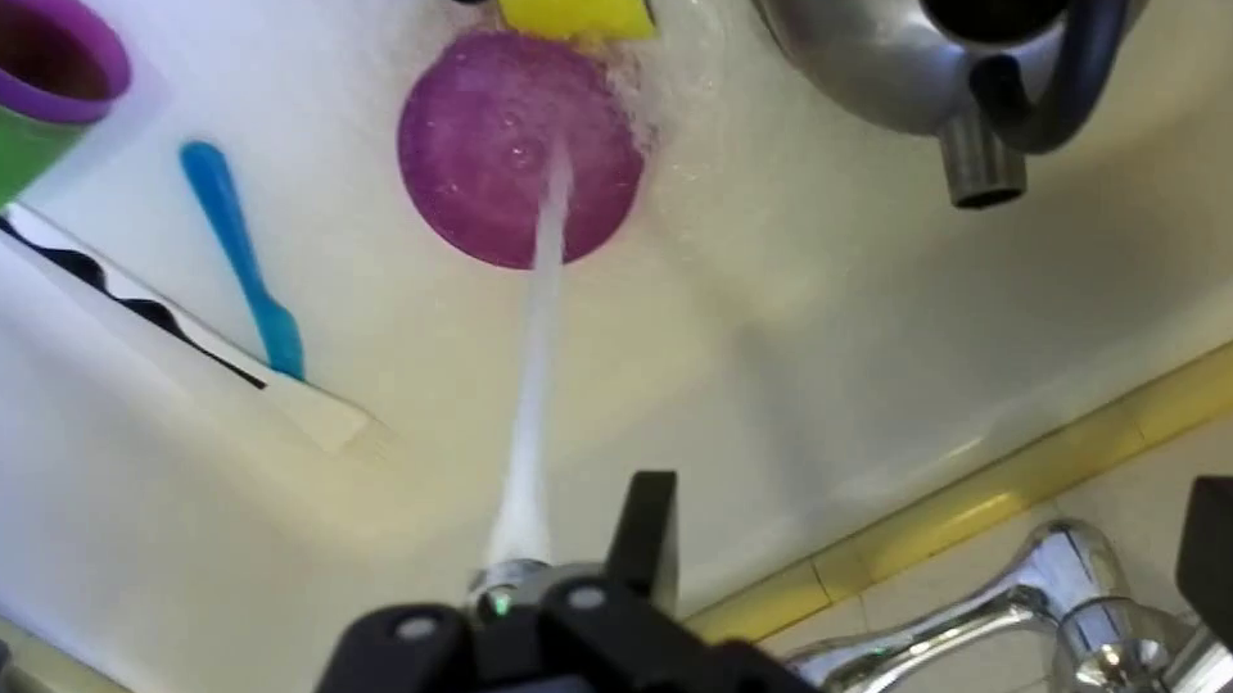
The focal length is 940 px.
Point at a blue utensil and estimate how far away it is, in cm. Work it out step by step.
Location: (209, 176)
Edges: (195, 143), (296, 377)
Apparent size = √((296 − 195)² + (377 − 143)²) = 255 px
Actual size ≈ 14.5 cm
Depth = focal length × actual size / apparent size = 940 × 14.5 / 255 = 53.5 cm
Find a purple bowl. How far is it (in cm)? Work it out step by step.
Location: (513, 93)
Edges: (403, 117), (637, 186)
Apparent size = √((637 − 403)² + (186 − 117)²) = 244 px
Actual size ≈ 11.7 cm
Depth = focal length × actual size / apparent size = 940 × 11.7 / 244 = 45.1 cm
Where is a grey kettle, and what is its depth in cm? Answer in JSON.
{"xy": [952, 39], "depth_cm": 38.9}
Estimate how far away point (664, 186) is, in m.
0.539
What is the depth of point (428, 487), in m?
0.640
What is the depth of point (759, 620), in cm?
50.7
